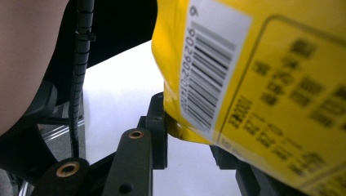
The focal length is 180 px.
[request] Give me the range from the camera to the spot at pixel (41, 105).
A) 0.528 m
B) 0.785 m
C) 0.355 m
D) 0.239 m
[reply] D)
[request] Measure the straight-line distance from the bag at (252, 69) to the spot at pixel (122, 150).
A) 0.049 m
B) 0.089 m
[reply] A)
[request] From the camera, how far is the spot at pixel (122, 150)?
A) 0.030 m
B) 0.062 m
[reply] B)
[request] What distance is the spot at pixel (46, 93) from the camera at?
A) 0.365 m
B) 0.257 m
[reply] B)
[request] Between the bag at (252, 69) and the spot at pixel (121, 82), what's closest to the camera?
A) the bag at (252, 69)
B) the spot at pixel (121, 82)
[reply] A)
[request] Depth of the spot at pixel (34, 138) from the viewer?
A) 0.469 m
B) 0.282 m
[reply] B)
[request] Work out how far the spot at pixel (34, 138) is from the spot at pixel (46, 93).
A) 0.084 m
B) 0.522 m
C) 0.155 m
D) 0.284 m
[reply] A)
